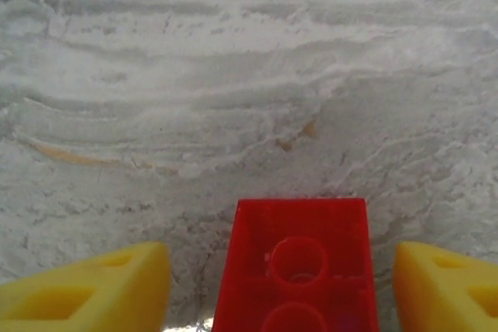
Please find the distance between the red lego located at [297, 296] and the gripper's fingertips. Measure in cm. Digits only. 1.2
